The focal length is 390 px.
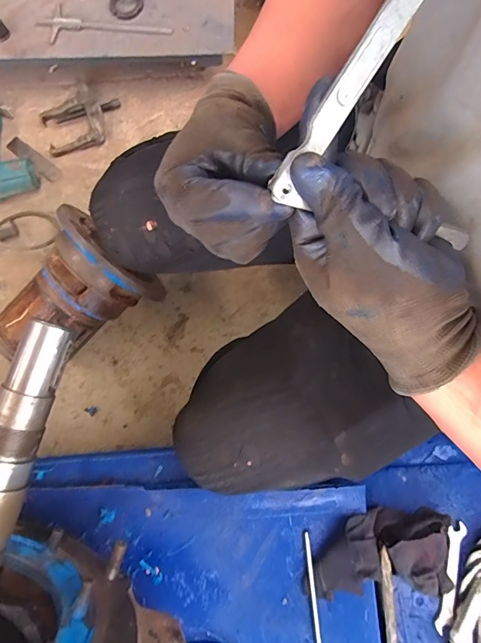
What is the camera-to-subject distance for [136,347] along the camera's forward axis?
83.8 cm

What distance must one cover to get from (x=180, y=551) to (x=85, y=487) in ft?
0.538

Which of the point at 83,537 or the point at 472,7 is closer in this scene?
the point at 472,7

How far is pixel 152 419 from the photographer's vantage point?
816 mm

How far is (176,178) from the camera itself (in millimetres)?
252

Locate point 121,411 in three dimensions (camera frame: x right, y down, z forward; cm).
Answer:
(-24.5, 18.3, 81.8)

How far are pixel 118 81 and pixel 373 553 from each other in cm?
106.4

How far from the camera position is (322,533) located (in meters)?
0.560

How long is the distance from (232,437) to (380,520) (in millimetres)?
279

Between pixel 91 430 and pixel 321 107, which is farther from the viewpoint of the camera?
pixel 91 430

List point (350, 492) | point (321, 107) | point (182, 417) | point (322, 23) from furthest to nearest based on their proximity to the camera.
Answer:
point (350, 492) > point (182, 417) > point (322, 23) > point (321, 107)

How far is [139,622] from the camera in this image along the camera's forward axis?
41.4 centimetres

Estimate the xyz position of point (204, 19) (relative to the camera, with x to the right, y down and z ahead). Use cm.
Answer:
(-7.6, -64.8, 81.0)

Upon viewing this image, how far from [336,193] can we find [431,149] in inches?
5.27

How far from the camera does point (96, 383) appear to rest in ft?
2.706

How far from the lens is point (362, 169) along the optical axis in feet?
0.733

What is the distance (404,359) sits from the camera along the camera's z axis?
0.784ft

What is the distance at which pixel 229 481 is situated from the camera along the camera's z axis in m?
0.461

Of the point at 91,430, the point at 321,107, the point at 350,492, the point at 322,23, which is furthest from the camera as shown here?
the point at 91,430

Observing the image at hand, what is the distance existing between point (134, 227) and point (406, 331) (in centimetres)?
31.5

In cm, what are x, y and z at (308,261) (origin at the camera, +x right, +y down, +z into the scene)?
(4.3, -3.9, 24.6)

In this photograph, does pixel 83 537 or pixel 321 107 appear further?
pixel 83 537

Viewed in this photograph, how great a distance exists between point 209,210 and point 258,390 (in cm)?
26.9
